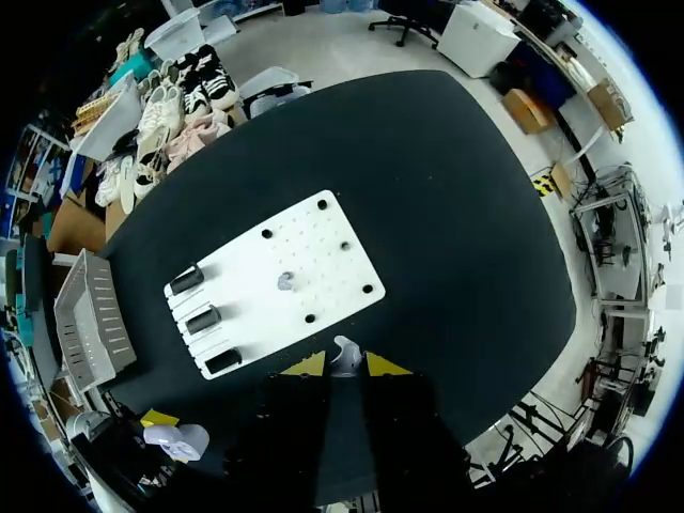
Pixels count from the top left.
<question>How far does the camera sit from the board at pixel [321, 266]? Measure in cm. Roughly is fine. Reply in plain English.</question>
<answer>I'd estimate 28 cm.</answer>
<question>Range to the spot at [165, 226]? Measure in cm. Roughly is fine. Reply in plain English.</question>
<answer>Approximately 28 cm.</answer>
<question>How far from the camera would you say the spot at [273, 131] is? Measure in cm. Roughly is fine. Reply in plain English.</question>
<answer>Close to 29 cm.</answer>
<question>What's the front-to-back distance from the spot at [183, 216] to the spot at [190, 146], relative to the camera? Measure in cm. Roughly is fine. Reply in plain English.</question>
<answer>I'd say 16 cm.</answer>
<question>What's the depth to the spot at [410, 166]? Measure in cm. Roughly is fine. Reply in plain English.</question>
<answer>30 cm from the camera.</answer>
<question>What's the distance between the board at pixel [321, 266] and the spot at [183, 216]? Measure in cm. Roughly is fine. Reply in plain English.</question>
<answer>That's roughly 24 cm.</answer>
